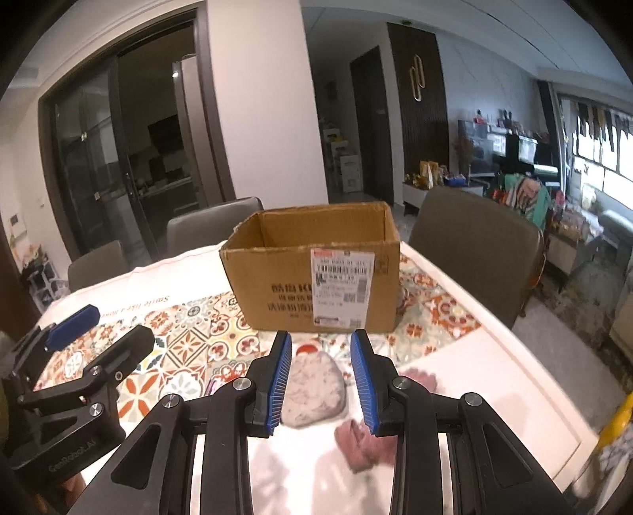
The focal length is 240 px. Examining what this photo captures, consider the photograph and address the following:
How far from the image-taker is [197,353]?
0.352 metres

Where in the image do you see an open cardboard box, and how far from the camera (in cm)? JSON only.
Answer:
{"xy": [316, 269], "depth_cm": 29.6}

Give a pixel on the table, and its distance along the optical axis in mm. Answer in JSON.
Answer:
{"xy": [494, 356], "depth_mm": 268}

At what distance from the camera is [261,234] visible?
0.441 meters

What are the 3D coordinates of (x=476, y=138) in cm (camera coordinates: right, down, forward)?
(197.6, -168.7, 225.6)

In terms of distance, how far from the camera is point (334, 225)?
1.351 ft

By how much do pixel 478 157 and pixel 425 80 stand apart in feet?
3.952

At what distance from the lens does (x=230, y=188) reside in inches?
55.44

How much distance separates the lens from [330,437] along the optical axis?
22.7 cm

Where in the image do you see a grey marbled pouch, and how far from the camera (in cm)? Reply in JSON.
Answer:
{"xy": [314, 382], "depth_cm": 27.4}

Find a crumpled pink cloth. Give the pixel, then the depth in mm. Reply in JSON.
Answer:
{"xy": [364, 440], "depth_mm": 185}

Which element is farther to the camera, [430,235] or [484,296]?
[430,235]

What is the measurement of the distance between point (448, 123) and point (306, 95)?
197.3 centimetres

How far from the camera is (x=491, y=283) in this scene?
1.298 ft

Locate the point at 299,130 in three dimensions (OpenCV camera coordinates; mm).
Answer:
(-127, -876, 1323)

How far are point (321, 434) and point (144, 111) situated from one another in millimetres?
4147

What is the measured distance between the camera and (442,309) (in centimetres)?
36.9

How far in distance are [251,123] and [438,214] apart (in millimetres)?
1231

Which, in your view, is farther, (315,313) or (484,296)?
(484,296)

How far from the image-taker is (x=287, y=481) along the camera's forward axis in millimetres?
184

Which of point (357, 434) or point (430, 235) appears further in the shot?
point (430, 235)
